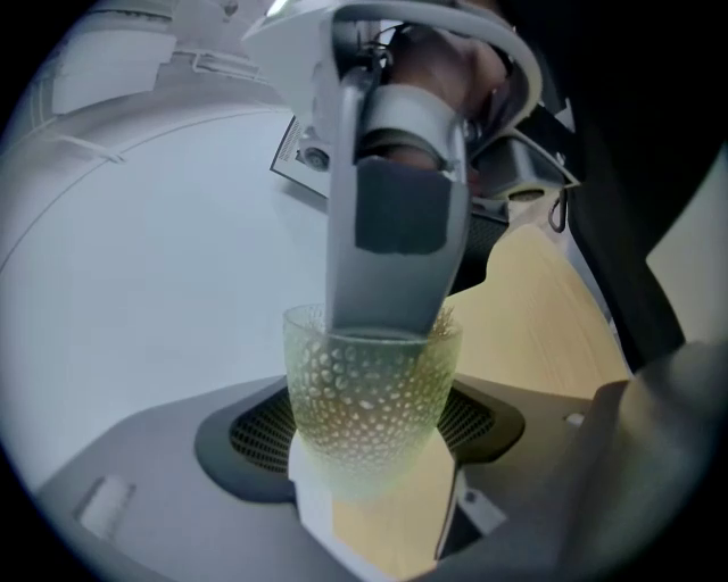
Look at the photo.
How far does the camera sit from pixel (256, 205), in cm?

The depth is 65.3 centimeters.

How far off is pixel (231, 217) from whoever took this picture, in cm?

Depth: 54.5 centimeters.

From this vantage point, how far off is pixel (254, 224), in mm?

About 602 millimeters from the camera.

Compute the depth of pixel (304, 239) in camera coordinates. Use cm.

The depth is 74.3 centimeters.

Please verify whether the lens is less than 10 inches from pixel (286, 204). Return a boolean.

false

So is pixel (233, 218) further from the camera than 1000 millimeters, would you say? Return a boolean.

false

